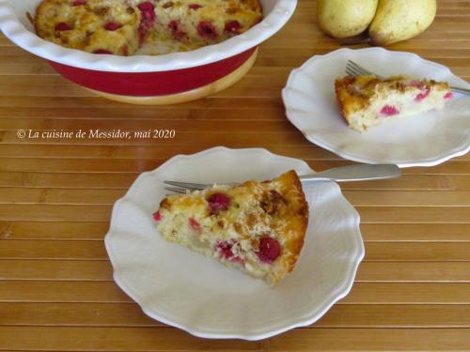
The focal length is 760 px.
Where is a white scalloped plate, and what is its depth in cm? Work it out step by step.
Location: (218, 284)
Edge pixels: (107, 247), (359, 262)
Apparent size = √((359 - 107)² + (262 - 247)²) = 252 px
True size ≈ 19.1 cm
Depth = focal length · true size / apparent size = 760 · 19.1 / 252 = 57.6 cm
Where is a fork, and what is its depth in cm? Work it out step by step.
Location: (314, 177)
Edge pixels: (165, 189), (399, 170)
Apparent size = √((399 - 165)² + (189 - 170)²) = 235 px
True size ≈ 19.6 cm
Depth = focal length · true size / apparent size = 760 · 19.6 / 235 = 63.4 cm
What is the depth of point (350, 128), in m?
0.70
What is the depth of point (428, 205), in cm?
65.1
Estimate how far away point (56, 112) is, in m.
0.76
